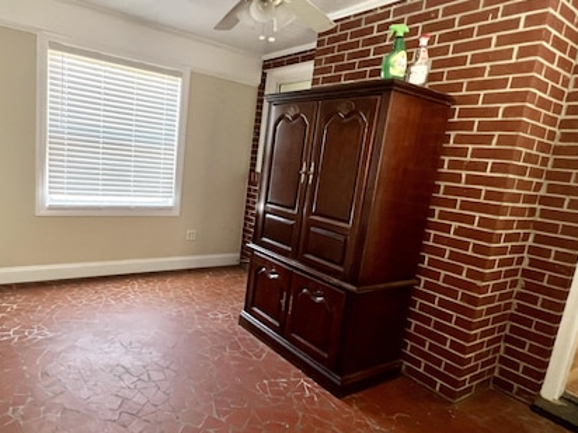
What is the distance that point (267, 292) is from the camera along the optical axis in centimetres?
272

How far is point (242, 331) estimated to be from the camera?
2787 millimetres

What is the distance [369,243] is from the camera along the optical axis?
2.13 meters

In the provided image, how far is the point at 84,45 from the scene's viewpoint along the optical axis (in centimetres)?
308

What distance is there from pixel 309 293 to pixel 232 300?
1.25 m

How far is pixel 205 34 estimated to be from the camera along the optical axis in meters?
3.69

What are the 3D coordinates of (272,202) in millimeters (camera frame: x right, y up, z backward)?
(-140, 95, -2662)

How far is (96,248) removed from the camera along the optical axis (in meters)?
3.44

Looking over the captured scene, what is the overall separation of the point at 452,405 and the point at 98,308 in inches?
102

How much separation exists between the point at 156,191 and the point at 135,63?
50.2 inches

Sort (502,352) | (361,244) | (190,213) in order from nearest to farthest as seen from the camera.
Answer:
(361,244) < (502,352) < (190,213)

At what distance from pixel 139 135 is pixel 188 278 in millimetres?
1608

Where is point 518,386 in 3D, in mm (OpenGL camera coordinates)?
(1394, -1070, -2484)

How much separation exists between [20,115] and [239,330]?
2603mm

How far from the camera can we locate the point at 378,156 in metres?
2.08

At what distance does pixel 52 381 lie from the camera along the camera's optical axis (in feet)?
5.90

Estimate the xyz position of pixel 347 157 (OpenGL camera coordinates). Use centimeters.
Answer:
(31, 33, -220)

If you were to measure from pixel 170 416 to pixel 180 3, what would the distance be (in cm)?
300

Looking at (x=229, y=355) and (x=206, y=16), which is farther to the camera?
(x=206, y=16)

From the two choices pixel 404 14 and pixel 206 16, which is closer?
pixel 404 14

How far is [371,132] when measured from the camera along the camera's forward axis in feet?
6.85

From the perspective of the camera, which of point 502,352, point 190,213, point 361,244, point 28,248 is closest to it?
point 361,244
